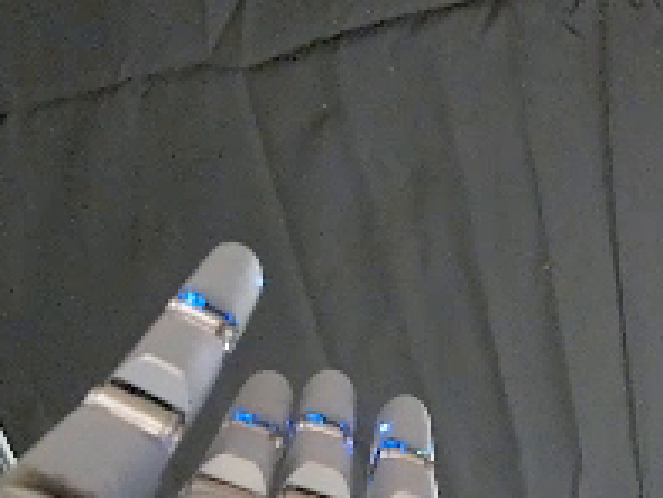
Q1. What's the distance from my viewpoint to the surface at column 62, row 58?
A1. Roughly 81.7 cm.

Q2. How far does the camera sit from the surface at column 18, row 153?
A2. I'd say 83.8 cm.

Q3. What is the distance between the surface at column 28, row 375 and the surface at column 402, row 79, measured point to point?
A3. approx 51.8 cm

